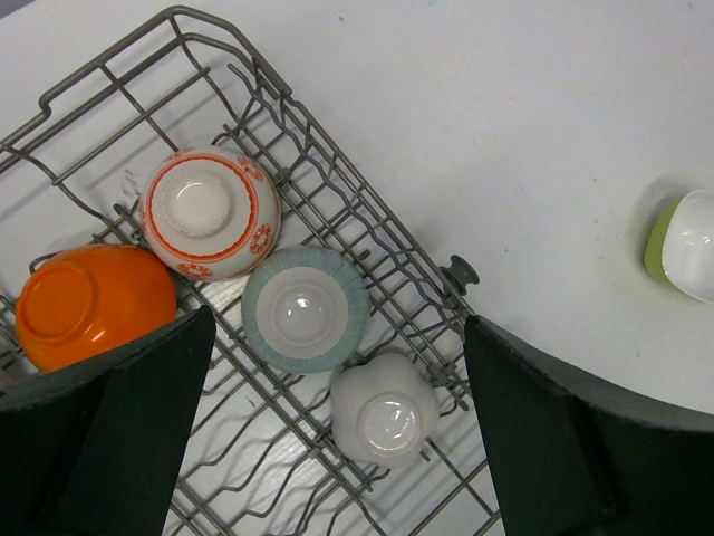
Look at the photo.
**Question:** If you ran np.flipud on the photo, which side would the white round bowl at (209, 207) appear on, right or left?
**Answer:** left

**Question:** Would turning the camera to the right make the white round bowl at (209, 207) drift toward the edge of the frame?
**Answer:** yes

